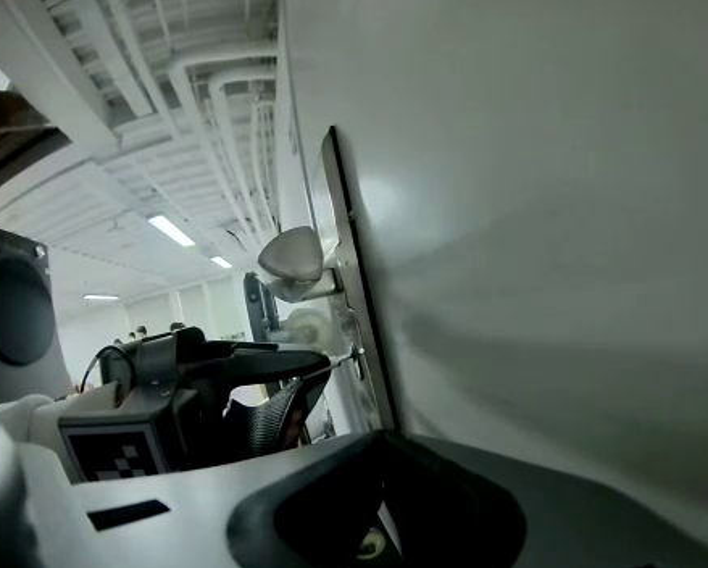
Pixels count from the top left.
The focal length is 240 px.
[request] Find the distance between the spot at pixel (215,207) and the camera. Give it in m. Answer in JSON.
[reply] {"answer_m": 2.740}
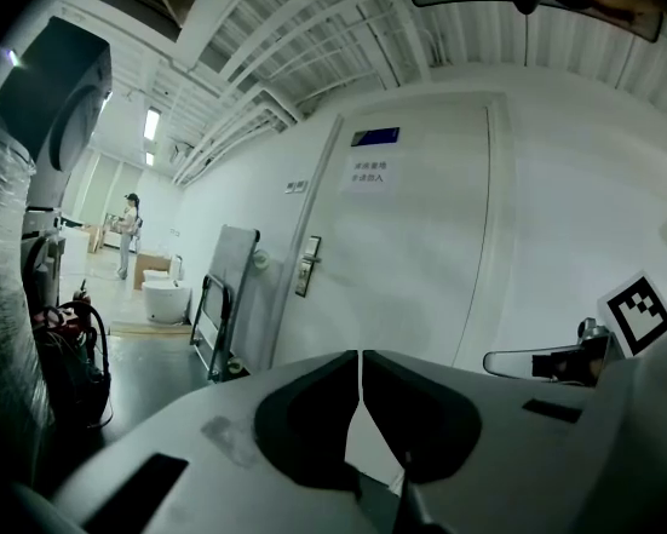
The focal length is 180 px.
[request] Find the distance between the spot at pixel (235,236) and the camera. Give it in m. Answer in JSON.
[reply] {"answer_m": 1.233}
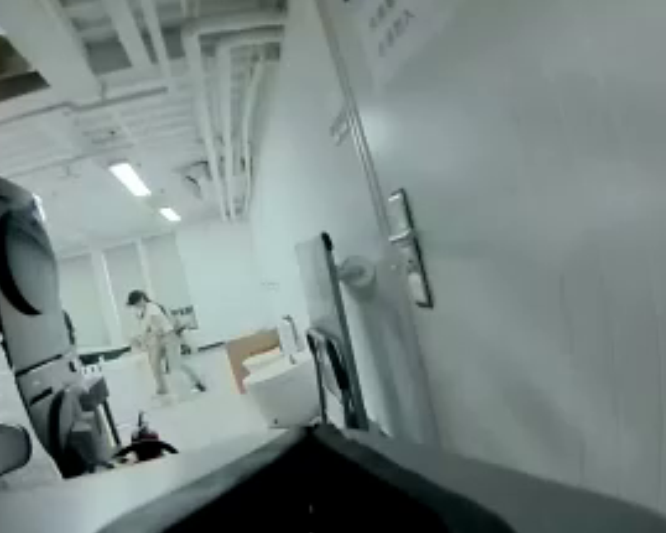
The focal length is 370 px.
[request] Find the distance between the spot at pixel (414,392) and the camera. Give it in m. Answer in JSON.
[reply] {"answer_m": 1.290}
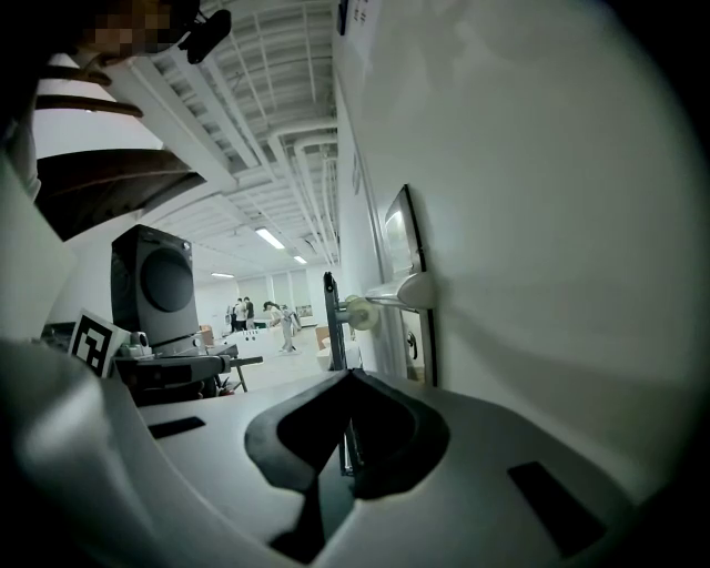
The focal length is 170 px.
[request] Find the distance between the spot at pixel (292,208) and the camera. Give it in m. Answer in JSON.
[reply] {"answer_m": 2.375}
